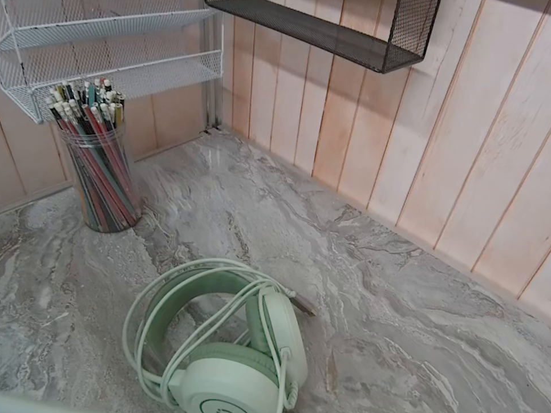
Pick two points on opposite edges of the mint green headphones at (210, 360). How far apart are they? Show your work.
Actual size ≈ 16.8 cm
Edge pixels: (186, 411), (253, 269)
Apparent size = √((253 − 186)² + (411 − 269)²) = 157 px
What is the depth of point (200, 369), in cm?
34.2
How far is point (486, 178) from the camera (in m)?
0.572
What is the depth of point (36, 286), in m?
0.493
